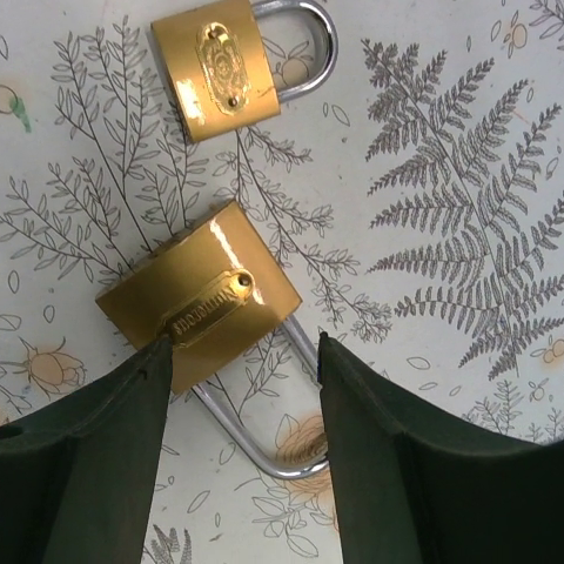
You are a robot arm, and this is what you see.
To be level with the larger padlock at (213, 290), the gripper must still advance 0.015 meters.
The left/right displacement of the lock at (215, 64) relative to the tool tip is 0.009 meters left.
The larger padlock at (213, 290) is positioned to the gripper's left.
